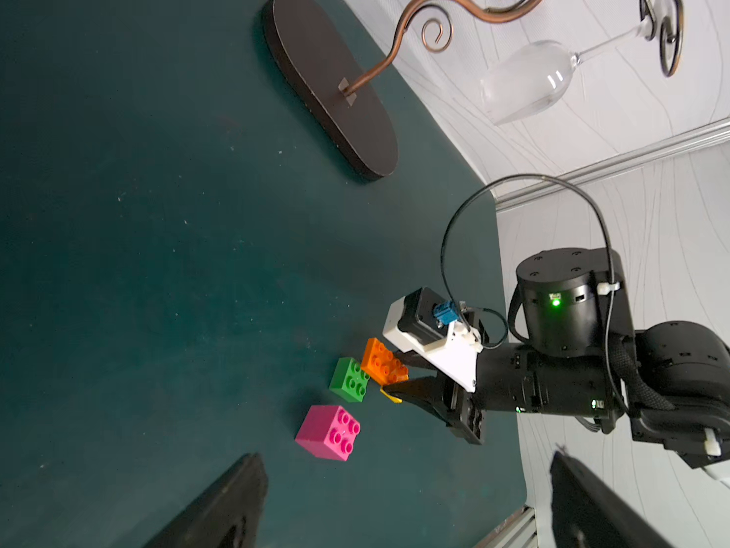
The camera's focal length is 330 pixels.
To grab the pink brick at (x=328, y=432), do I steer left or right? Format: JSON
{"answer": "left"}
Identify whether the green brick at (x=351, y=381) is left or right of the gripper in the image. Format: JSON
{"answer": "left"}
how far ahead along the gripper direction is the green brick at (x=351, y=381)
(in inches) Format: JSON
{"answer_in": 7.3}
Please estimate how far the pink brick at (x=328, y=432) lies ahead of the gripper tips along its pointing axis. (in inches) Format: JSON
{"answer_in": 5.0}
